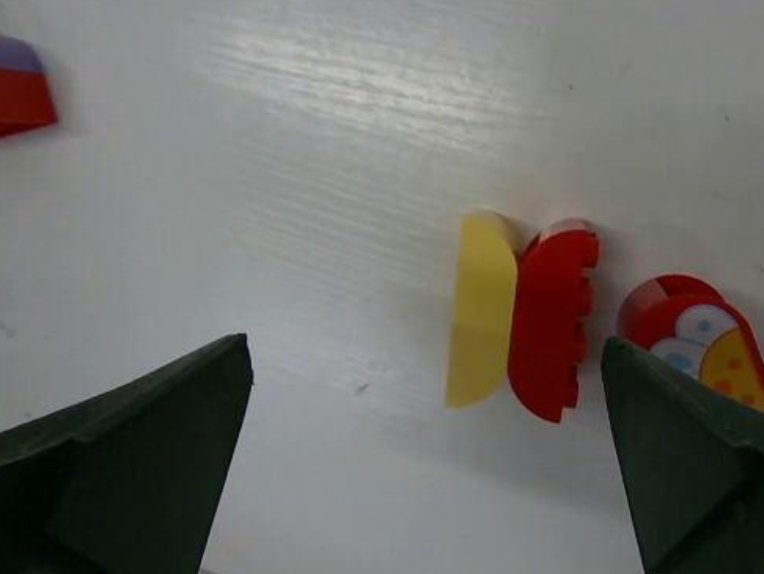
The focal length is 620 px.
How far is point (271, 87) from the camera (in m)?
0.226
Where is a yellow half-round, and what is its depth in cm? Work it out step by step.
Pixel: (480, 310)
Edges: (452, 306), (513, 312)
Span in the image = √((513 − 452)² + (312 − 306)²) = 61 px
Actual span ≈ 1.9 cm
Distance from the camera = focal length × actual span ÷ span in the image = 620 × 1.9 ÷ 61 = 19.3 cm
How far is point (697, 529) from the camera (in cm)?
9.2
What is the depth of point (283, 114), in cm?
22.7
